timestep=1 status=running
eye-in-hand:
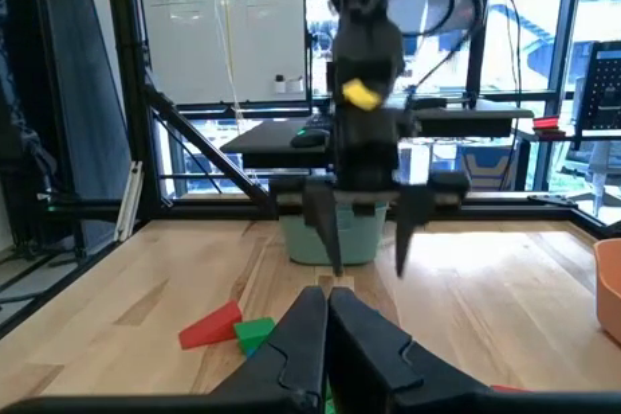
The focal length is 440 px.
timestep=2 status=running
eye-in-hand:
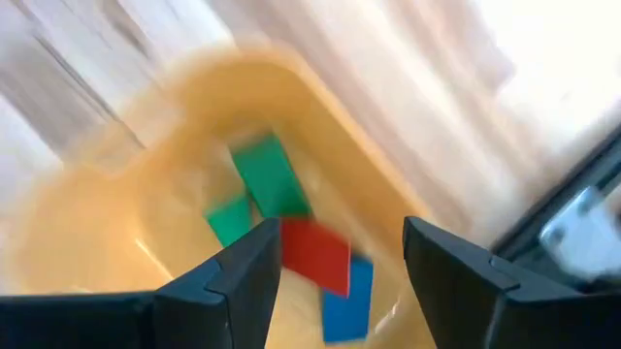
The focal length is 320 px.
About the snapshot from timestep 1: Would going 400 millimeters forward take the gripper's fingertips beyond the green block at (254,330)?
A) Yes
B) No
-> A
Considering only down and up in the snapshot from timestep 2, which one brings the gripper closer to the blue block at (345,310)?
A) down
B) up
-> A
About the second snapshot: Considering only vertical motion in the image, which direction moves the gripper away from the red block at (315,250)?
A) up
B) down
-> A
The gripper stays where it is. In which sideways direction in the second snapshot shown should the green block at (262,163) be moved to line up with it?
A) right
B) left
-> A
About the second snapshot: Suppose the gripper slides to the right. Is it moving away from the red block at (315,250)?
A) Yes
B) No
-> A
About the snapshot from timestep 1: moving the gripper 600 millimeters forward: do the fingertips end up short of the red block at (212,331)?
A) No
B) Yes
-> A
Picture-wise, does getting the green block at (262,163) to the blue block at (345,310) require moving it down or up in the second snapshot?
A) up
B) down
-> B
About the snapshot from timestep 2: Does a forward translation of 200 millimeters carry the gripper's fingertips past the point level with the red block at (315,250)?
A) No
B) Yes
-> B
